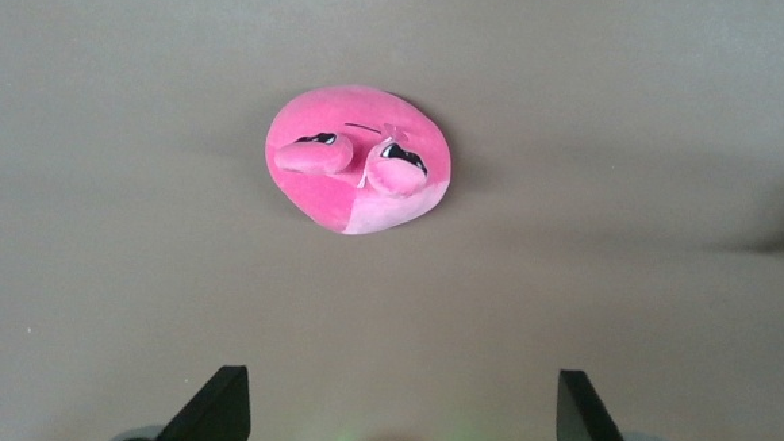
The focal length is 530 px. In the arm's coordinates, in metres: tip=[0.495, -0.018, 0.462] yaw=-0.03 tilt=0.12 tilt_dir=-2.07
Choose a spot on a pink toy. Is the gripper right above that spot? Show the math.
Pink toy: at (354, 167)
Going straight down, the gripper lands at: (446, 193)
Gap right in the image ≈ -0.075 m
Gap up in the image ≈ 0.039 m
Image right, in the arm's axes = (cos(yaw), sin(yaw)) = (cos(-0.03), sin(-0.03)) = (1.000, -0.030)
Image up, in the arm's axes = (-sin(yaw), cos(yaw)) = (0.030, 1.000)
Move = gap right × image right + gap up × image up = -0.075 × (1.000, -0.030) + 0.039 × (0.030, 1.000) = (-0.074, 0.041) m
Target = tip + move = (0.495, -0.018) + (-0.074, 0.041) = (0.421, 0.023) m
Length of the move = √((-0.074)² + 0.041²) = 0.085 m
Lined up (within 0.02 m)? 0.085 ≥ 0.02, so no
